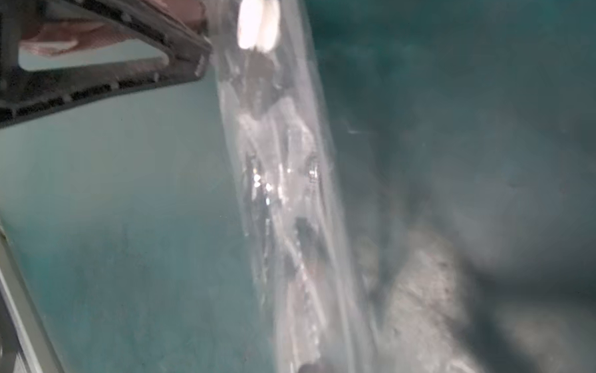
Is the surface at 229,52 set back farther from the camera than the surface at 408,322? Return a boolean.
true
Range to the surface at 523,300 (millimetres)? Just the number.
104
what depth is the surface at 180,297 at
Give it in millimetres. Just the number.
200
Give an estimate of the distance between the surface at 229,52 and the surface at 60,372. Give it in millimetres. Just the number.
243
